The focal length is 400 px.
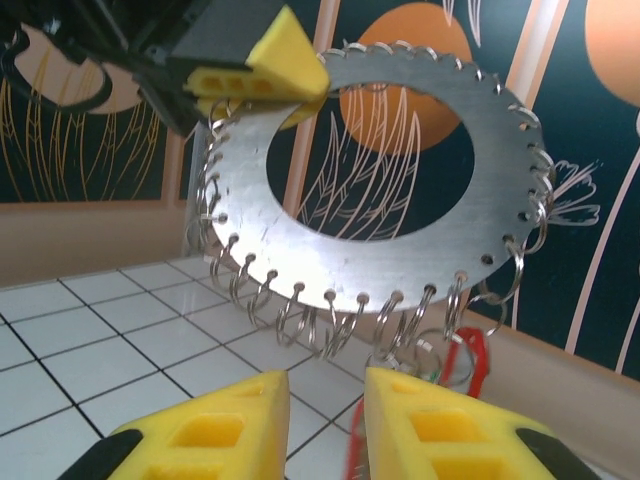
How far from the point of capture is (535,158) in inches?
5.90

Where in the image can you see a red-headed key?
(469,366)

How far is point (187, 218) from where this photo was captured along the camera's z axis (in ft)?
3.038

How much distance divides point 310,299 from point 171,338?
49.6 centimetres

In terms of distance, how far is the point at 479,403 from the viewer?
0.071 metres

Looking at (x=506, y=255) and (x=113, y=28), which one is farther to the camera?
(x=113, y=28)

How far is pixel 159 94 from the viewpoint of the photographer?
7.73 inches

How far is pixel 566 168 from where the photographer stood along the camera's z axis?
0.506 meters

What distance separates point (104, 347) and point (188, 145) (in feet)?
1.646

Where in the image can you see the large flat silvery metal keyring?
(370, 256)

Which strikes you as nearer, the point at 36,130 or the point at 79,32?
the point at 79,32

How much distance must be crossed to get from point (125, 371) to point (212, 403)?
0.479m

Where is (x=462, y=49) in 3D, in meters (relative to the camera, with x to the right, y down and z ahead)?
(0.206, -0.281, 0.565)

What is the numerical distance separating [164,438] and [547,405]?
0.623 metres

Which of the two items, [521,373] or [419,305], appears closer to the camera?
[419,305]

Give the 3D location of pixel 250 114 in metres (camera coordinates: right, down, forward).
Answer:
(-0.032, -0.060, 0.184)

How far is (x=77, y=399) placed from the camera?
0.425m

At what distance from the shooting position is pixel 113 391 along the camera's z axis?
1.464 ft

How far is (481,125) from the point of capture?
16.1 cm
